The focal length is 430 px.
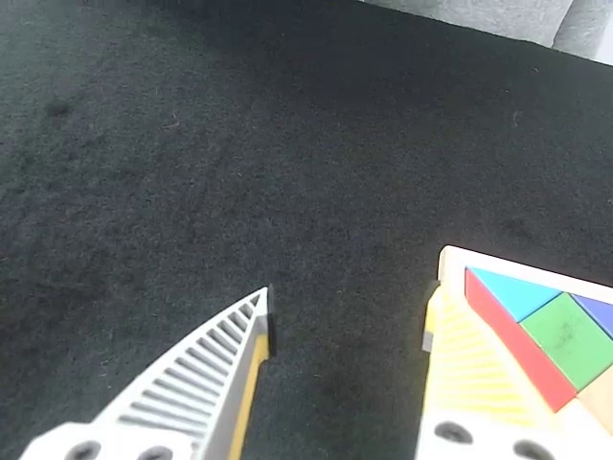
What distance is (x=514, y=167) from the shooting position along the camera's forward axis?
10.71 inches

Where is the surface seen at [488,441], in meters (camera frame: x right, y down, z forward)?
(0.031, 0.035, 0.070)

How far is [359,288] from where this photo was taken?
20.9cm

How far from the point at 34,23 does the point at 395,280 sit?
0.293 metres

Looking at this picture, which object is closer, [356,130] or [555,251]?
[555,251]

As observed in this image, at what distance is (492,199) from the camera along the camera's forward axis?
0.254m

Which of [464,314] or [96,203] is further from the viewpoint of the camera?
[96,203]

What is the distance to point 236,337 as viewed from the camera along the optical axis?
0.111 meters

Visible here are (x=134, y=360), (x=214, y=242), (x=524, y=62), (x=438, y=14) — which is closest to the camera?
(x=134, y=360)

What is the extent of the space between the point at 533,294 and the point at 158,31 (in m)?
0.287

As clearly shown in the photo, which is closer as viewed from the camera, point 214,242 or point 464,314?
point 464,314

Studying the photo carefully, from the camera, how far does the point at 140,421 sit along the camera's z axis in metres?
0.084

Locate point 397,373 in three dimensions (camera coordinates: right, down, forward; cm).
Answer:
(4.4, 6.4, 18.9)

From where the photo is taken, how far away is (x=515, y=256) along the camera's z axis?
0.763 ft

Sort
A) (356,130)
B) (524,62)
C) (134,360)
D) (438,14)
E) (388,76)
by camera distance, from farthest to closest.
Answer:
(438,14) > (524,62) > (388,76) > (356,130) > (134,360)

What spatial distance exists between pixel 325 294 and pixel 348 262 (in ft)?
0.073

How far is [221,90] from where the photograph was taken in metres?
0.279

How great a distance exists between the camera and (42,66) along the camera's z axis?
10.70 inches

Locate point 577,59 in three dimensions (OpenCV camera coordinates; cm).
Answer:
(22.8, -13.3, 35.3)

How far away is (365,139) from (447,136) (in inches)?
2.19

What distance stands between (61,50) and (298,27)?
0.164 m

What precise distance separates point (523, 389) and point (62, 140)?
0.797 feet

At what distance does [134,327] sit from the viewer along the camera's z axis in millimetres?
185
